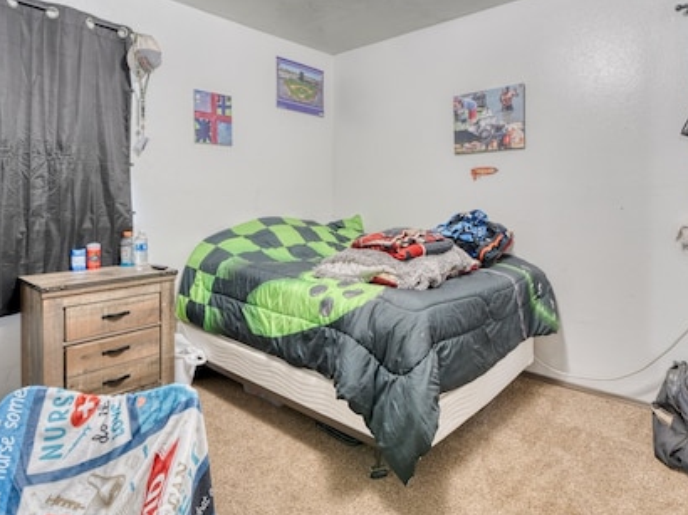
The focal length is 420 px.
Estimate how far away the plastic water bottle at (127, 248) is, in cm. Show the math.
Edge pixels: (127, 229), (127, 267)
Real size ≈ 21.4 cm
Size in pixels = 267 − 229 = 38 px
Distance from the camera = focal length × real size ÷ size in pixels = 420 × 21.4 ÷ 38 = 236.5 cm
